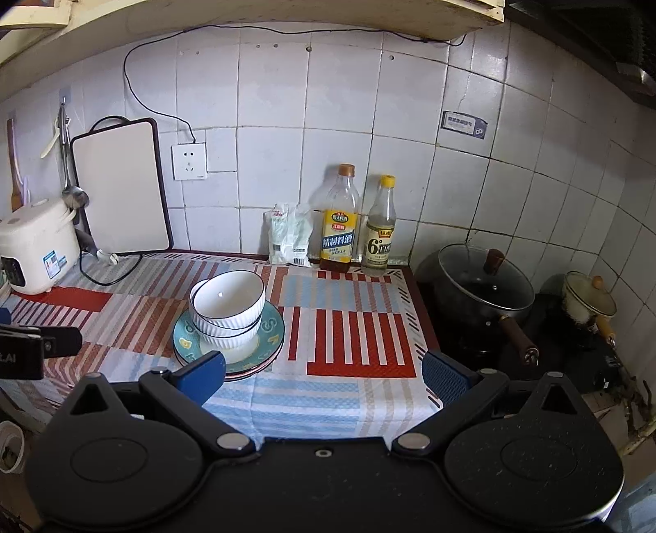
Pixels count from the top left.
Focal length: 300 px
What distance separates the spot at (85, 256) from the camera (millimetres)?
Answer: 697 millimetres.
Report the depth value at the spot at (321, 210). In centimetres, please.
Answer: 71.7 centimetres.
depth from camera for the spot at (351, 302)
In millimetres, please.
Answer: 666 millimetres.
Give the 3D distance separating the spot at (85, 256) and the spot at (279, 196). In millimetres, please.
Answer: 623 millimetres.
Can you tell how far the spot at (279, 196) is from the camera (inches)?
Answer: 27.4 inches.
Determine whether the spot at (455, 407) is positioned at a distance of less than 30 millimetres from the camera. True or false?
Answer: False.
